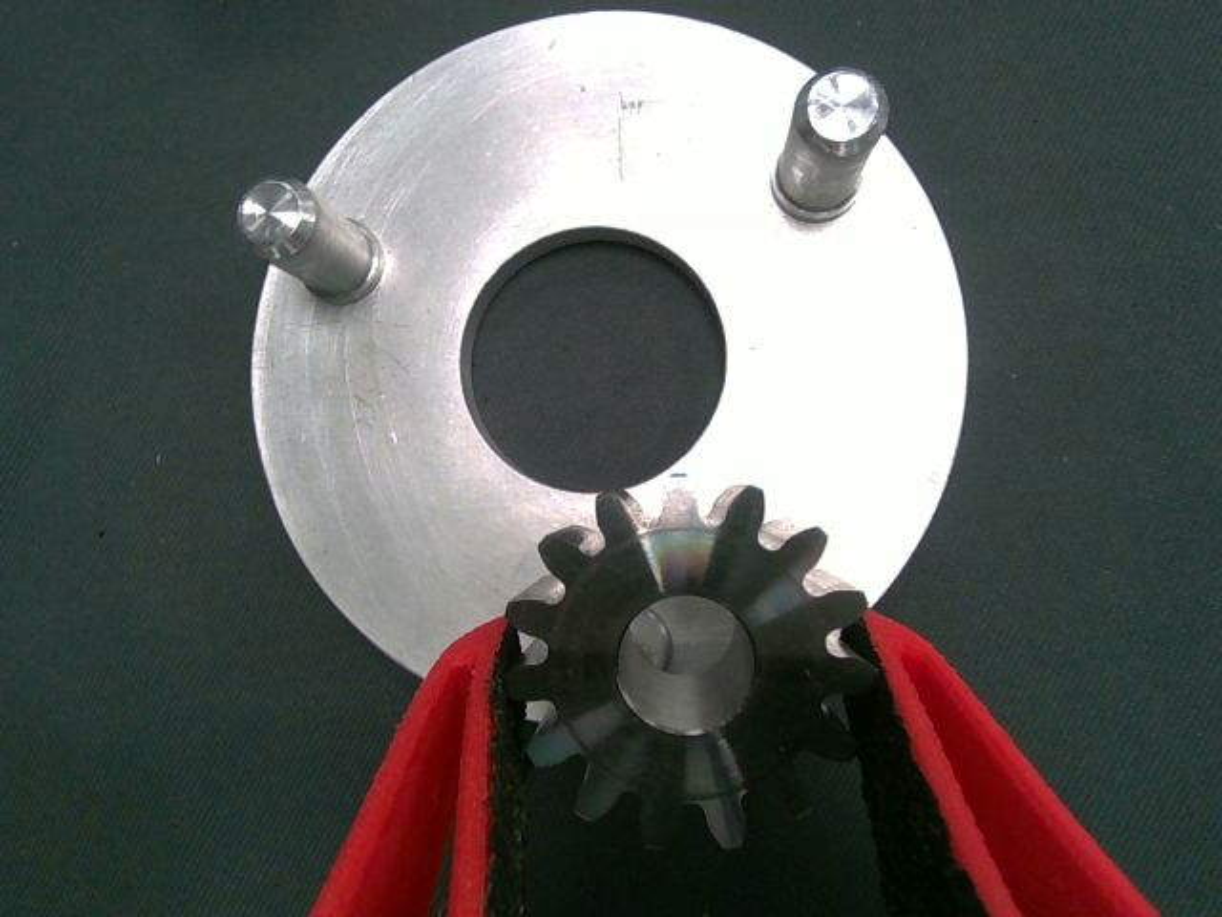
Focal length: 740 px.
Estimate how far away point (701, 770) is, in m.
0.082
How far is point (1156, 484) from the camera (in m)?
0.133
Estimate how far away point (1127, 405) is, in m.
0.135
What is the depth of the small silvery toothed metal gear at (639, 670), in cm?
8.3
